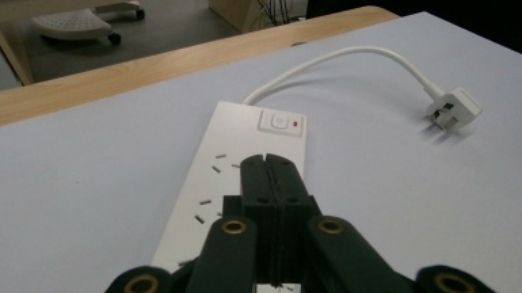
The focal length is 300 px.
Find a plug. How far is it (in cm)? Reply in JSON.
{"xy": [454, 110], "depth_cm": 28.2}
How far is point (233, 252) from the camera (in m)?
0.063
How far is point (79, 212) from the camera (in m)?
0.220
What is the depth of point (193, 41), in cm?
163.5
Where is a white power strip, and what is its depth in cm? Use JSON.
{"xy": [250, 130], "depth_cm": 25.1}
